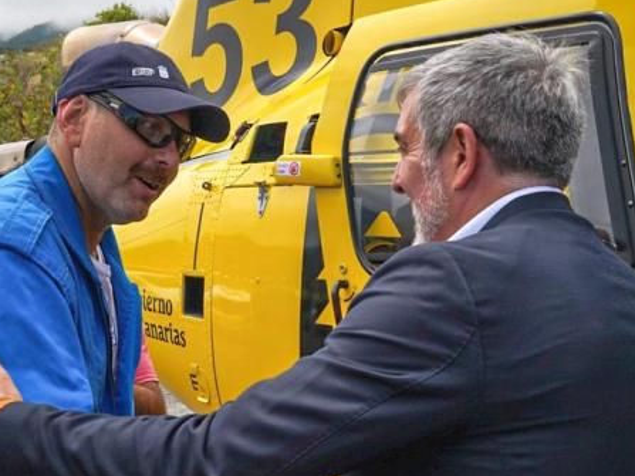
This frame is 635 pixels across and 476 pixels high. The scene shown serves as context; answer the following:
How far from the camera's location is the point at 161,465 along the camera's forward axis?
155 cm

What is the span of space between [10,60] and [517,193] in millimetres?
33831

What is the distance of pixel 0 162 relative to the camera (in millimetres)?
6000

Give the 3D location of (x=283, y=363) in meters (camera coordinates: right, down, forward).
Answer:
(-0.11, 0.39, 3.55)

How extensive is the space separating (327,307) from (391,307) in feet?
6.09

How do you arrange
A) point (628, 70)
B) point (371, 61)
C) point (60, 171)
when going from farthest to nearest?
point (371, 61), point (628, 70), point (60, 171)

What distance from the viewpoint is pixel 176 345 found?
13.3ft

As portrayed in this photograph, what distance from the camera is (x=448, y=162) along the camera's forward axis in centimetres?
171

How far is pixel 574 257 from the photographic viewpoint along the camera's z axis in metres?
1.60

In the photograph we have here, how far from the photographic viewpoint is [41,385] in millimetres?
1747

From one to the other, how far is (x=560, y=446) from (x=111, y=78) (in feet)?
3.53

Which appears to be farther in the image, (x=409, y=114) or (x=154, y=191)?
(x=154, y=191)

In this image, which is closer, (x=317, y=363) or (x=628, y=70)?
(x=317, y=363)

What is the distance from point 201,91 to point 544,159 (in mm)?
3158

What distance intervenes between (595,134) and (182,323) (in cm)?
172

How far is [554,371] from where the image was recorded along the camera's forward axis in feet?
4.92

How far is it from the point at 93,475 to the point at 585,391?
26.6 inches

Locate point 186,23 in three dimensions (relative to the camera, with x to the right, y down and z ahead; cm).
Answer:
(-55, -91, 484)

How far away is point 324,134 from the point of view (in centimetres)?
345

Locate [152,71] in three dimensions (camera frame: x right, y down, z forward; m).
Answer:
(-0.31, -0.31, 2.14)

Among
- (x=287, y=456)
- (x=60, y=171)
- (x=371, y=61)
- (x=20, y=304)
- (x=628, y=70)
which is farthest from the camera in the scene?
(x=371, y=61)

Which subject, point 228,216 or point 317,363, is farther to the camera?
point 228,216

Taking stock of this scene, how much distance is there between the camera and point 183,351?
4015 mm
